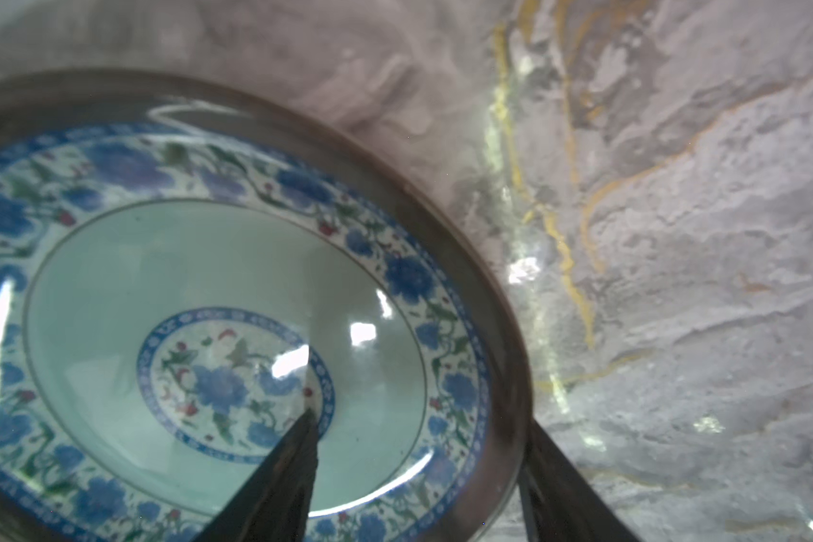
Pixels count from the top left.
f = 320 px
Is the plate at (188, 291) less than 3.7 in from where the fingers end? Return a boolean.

True

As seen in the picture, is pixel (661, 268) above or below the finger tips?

Above

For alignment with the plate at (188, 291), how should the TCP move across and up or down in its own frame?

Left: 2.3 in, up: 1.6 in

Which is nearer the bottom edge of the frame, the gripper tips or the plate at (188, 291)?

The gripper tips

